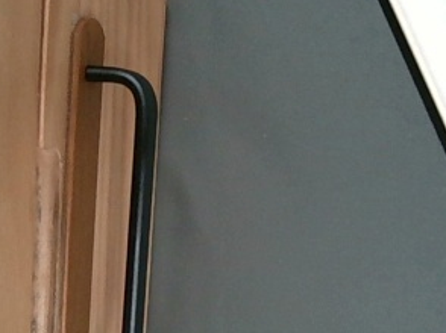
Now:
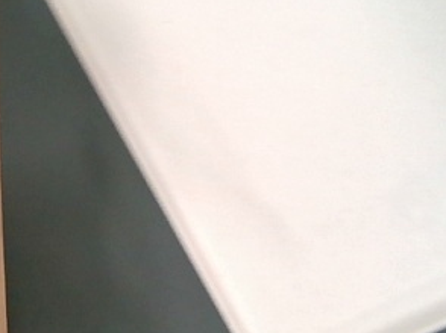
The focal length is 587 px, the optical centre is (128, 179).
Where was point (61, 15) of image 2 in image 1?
out of view
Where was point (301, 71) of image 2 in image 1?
out of view
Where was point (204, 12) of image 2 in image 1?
out of view
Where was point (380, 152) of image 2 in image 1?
out of view
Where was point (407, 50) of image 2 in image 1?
out of view
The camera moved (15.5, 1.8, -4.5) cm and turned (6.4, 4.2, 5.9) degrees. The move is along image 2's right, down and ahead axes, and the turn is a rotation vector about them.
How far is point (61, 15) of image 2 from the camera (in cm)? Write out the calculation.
Same point in image 1: out of view, so can't triangulate
Estimated depth ≈ 40.3 cm
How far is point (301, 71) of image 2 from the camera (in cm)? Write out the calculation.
Same point in image 1: out of view, so can't triangulate
Estimated depth ≈ 36.7 cm
